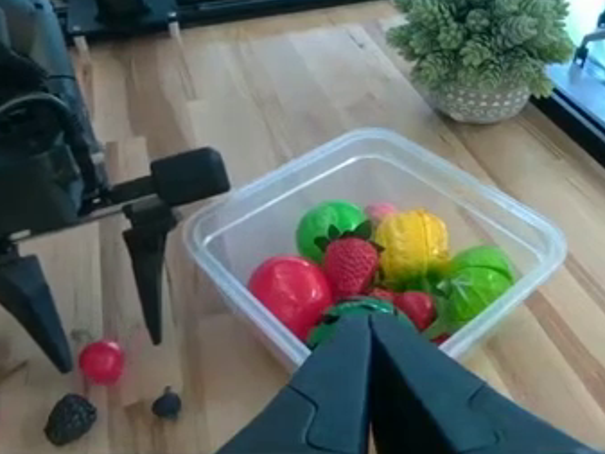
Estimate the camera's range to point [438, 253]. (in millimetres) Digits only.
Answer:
349
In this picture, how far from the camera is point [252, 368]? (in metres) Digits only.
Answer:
0.350
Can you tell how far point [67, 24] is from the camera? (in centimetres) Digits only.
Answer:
68.5
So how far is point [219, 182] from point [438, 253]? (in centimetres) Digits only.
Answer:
13.6
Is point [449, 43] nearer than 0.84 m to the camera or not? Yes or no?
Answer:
yes
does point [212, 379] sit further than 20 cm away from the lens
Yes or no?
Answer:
yes
